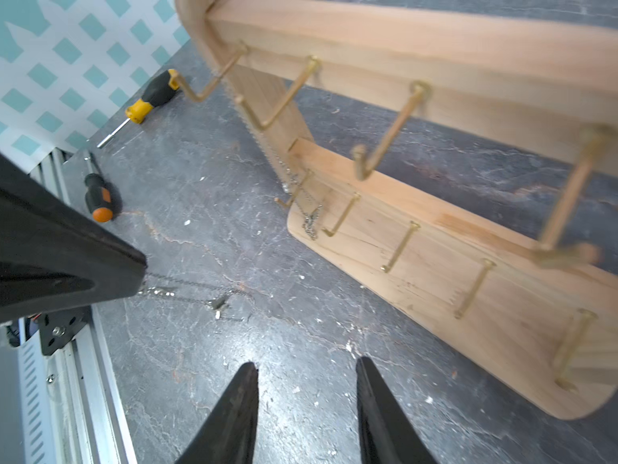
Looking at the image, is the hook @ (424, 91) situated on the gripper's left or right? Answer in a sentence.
Compared with the jaws, the hook @ (424, 91) is off to the right.
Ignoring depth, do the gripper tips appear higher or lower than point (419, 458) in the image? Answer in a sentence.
The gripper tips are higher in the image.
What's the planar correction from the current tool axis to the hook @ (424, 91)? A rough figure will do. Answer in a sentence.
The sideways and vertical offset from the gripper's axis to the hook @ (424, 91) is 3 cm right and 9 cm up.
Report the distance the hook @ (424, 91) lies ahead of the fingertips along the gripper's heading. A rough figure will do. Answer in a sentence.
For the fingertips to be even with the hook @ (424, 91), the arm must advance 2 cm.
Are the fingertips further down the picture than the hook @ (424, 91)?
Yes.
